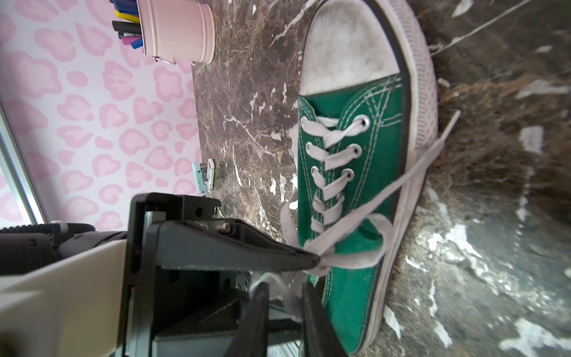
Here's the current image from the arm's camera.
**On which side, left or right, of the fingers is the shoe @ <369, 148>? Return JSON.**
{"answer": "right"}

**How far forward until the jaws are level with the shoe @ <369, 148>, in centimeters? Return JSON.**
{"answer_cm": 5.4}

